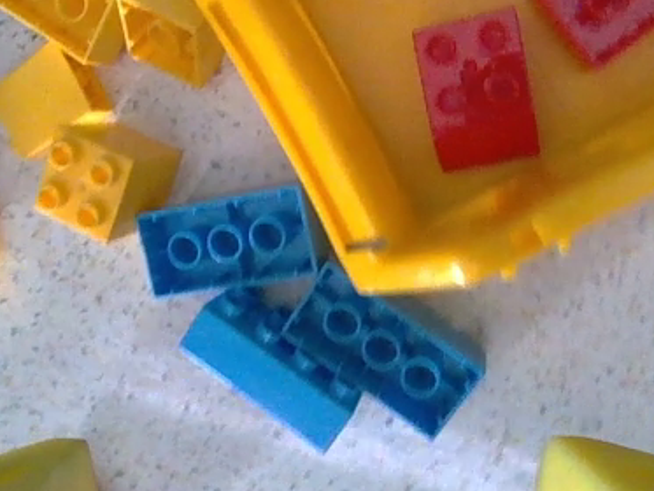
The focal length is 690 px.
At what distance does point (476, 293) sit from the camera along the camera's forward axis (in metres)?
0.246

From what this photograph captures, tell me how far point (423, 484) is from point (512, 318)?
0.075m

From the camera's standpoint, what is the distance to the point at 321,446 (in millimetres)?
238

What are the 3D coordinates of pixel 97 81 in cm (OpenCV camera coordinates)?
(-9.0, -6.4, 26.2)

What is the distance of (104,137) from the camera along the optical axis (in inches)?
9.38

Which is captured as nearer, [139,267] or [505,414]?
[505,414]

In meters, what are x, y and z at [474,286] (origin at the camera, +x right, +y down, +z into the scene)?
(0.052, 0.014, 0.246)

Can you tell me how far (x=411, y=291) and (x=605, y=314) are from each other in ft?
0.218

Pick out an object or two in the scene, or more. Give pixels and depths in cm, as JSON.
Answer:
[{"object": "yellow container", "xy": [286, 88], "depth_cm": 20.6}]

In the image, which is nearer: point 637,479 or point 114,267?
point 637,479

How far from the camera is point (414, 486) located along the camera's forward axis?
26.7cm

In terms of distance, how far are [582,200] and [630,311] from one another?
9.5 cm

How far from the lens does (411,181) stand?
23.8cm

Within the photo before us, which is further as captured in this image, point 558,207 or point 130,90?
point 130,90

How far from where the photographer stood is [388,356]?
0.239 meters

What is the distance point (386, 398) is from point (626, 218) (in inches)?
3.95

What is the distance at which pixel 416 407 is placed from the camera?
0.238 metres

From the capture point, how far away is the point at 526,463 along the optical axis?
0.835 ft
